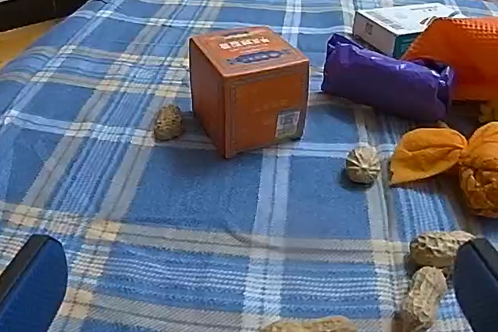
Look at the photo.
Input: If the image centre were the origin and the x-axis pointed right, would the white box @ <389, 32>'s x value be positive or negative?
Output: positive
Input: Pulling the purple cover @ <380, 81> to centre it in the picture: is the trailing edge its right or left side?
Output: right
